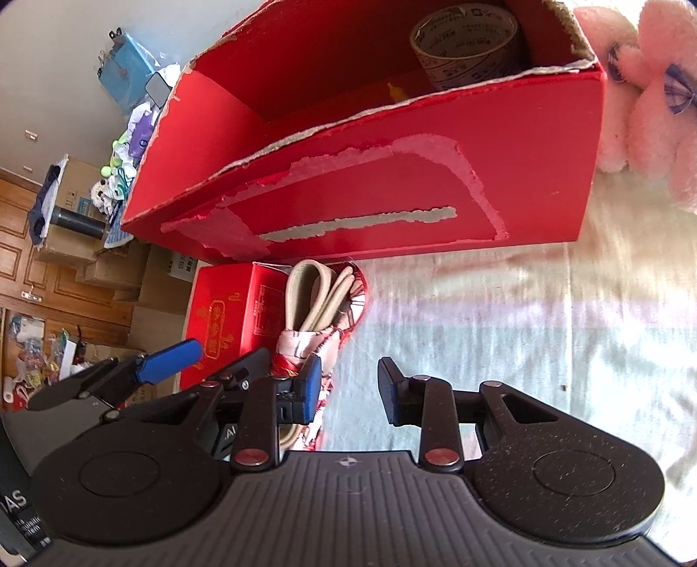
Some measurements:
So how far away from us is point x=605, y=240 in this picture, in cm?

14.9 cm, roughly.

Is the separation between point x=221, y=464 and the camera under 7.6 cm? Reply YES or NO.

YES.

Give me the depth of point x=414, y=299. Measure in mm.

209 mm from the camera.

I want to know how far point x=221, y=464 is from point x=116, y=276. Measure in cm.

About 132.9 cm apart.

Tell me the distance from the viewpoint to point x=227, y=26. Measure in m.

Its depth is about 0.559 m.

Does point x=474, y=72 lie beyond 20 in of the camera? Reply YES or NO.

NO.

